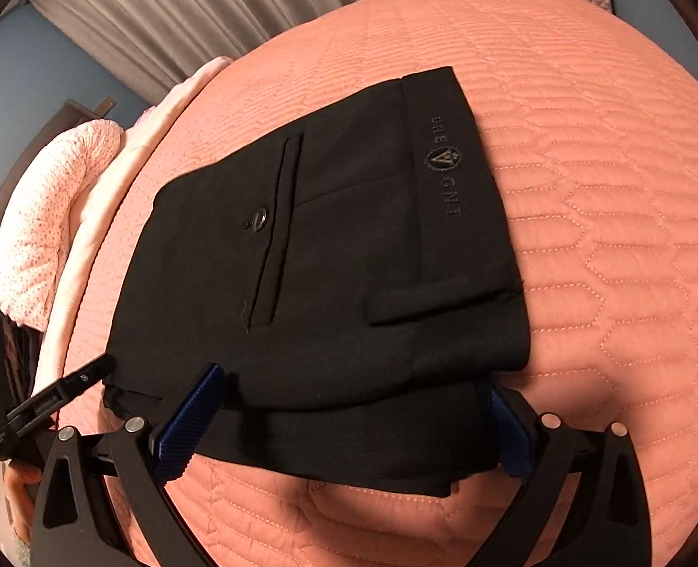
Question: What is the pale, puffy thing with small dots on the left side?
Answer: A pillow

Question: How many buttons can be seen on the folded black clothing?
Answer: One button

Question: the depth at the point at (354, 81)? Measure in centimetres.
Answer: 22.1 centimetres

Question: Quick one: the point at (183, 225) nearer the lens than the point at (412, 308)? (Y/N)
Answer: N

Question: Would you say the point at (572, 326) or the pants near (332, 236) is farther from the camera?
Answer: The pants near (332, 236)

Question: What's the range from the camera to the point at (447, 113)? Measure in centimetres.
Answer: 12.3 centimetres

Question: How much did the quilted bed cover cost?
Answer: The photo can't show what the bed cover cost.

